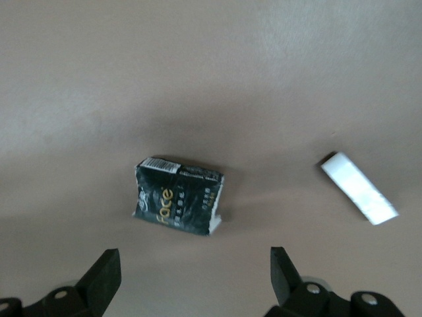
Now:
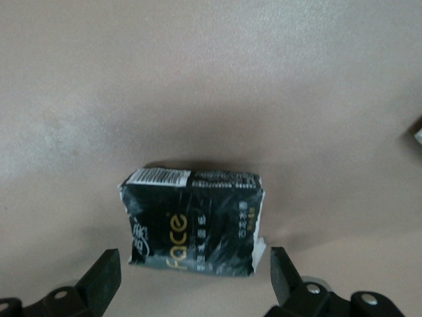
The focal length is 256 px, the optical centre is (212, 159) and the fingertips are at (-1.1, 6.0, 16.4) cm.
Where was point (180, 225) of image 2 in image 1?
[168, 196]
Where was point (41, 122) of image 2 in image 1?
[91, 117]
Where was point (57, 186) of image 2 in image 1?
[92, 160]
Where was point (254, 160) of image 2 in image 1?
[222, 164]
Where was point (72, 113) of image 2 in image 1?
[112, 115]
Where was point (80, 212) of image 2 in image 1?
[104, 179]
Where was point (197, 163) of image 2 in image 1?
[186, 160]
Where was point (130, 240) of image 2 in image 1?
[135, 201]
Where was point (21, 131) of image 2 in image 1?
[76, 121]
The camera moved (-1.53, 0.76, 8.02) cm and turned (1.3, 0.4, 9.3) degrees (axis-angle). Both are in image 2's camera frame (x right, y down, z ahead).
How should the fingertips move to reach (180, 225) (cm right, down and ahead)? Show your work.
Same point in image 1: (168, 196)
Lens distortion: small
With the camera's turn undone = (168, 196) rotated by (-1.3, -0.4, -9.3) degrees = (173, 209)
Disparity in y = 209 - 225 = -16 px
Pixels from centre = 209 - 159 = 50 px
Depth = (focal length · move down - pixels from centre · move ahead) / disparity = (256 · 0.76 - 50 · 8.02) / (-16) = (194.56 - 401) / (-16) = -206.44 / (-16) = 12.9 cm
Right of the camera = (x - centre x) · depth / focal length = (180 - 212) · 12.9 / 256 = -1.6 cm
Down from the camera = (y - centre y) · depth / focal length = (225 - 159) · 12.9 / 256 = 3.3 cm
From the fingertips = (right, down, depth) - fingertips = (-1.6, 3.3, 12.9) - (-1.1, 6.0, 16.4) = (-0.5, -2.7, -3.5) cm
If I closed now, would that point be between the fingertips? no
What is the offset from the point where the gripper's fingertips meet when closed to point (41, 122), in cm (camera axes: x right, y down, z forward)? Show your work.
Same point in image 1: (91, 117)
Lens distortion: small
With the camera's turn undone = (91, 117) rotated by (-1.3, -0.4, -9.3) degrees = (84, 143)
Disparity in x = 84 - 41 = 43 px
Pixels from centre = 84 - 212 = -128 px
Depth = (focal length · move right - pixels from centre · move ahead) / disparity = (256 · (-1.53) - (-128) · 8.02) / 43 = (-391.68 - (-1026.56)) / 43 = 634.88 / 43 = 14.8 cm
Right of the camera = (x - centre x) · depth / focal length = (41 - 212) · 14.8 / 256 = -9.9 cm
Down from the camera = (y - centre y) · depth / focal length = (122 - 159) · 14.8 / 256 = -2.1 cm
From the fingertips = (right, down, depth) - fingertips = (-9.9, -2.1, 14.8) - (-1.1, 6.0, 16.4) = (-8.8, -8.1, -1.6) cm
If I closed now, would that point be between the fingertips? no
